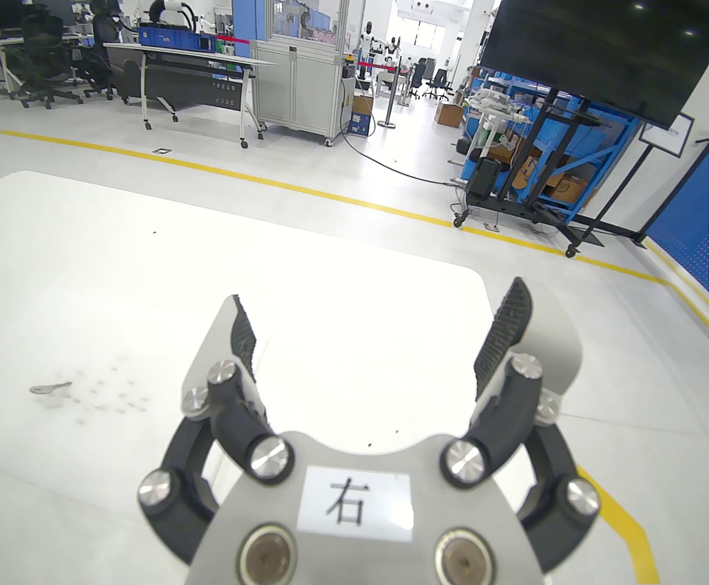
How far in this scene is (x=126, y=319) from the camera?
0.998 ft

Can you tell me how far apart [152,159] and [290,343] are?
2712 millimetres

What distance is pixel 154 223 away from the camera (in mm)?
438

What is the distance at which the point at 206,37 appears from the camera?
2234mm

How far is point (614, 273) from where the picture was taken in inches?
75.14

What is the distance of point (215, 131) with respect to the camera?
283.8cm

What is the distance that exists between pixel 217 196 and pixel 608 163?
307.4 cm

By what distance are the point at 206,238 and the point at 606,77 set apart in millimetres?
2360

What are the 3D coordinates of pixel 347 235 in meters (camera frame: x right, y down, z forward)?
(-0.057, -0.295, 1.760)

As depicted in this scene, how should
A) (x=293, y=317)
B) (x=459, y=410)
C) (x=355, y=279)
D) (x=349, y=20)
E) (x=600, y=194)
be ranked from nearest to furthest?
1. (x=459, y=410)
2. (x=293, y=317)
3. (x=355, y=279)
4. (x=600, y=194)
5. (x=349, y=20)

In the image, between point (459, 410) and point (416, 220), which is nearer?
point (459, 410)

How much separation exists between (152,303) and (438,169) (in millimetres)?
3183

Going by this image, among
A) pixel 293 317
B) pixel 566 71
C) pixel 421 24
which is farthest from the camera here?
pixel 421 24

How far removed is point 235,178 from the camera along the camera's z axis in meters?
2.114

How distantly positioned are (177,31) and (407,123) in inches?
133.71

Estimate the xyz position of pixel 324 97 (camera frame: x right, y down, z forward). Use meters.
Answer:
(-0.342, -1.958, 2.790)

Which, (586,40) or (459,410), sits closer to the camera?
(459,410)

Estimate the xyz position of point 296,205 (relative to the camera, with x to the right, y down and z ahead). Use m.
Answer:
(-0.440, -0.550, 1.948)

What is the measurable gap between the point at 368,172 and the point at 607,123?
1954mm

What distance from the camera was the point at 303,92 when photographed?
9.141 ft

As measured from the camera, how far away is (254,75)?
8.863 ft

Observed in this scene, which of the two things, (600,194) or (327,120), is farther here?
(327,120)

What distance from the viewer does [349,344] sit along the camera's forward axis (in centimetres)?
33.8
